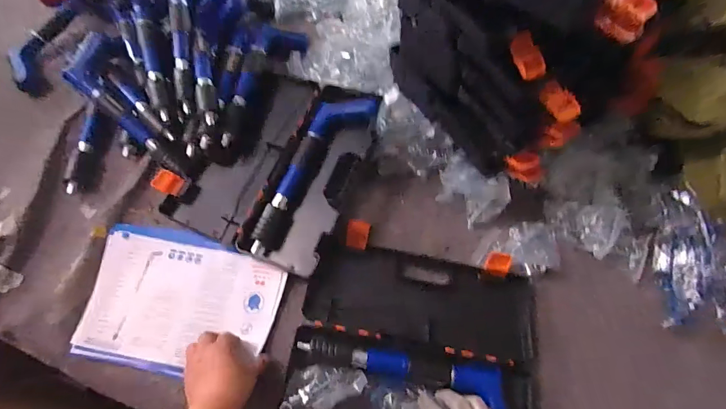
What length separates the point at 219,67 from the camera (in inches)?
29.19

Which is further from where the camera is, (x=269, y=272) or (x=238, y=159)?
(x=238, y=159)

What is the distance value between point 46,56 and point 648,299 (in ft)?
3.968

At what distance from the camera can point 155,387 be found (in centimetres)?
55.6

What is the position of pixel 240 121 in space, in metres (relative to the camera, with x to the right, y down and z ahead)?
(-0.216, -0.145, 0.697)

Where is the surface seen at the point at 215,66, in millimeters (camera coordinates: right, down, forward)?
(-275, -257, 739)

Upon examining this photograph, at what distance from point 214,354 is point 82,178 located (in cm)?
43.3

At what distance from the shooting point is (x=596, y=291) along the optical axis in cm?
64.5

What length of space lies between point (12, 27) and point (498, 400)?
57.92 inches

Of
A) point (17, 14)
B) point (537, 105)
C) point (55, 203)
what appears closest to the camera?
point (537, 105)

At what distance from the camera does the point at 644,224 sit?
0.708 meters

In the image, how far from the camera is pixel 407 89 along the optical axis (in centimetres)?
71.7

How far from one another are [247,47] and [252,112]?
0.164 m

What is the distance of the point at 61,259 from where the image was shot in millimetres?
645

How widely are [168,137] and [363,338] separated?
47.8 centimetres

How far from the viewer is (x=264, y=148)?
70.6 centimetres

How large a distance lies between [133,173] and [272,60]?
1.115 feet

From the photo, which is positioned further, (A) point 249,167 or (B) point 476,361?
(A) point 249,167

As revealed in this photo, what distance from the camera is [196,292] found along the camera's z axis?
618 mm

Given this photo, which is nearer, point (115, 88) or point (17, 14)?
point (115, 88)

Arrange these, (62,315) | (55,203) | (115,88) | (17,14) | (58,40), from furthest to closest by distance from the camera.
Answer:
(17,14) > (58,40) > (115,88) > (55,203) > (62,315)

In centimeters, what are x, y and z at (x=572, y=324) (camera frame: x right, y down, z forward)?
(33.2, 19.1, 62.7)

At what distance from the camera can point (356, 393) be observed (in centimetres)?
54.2
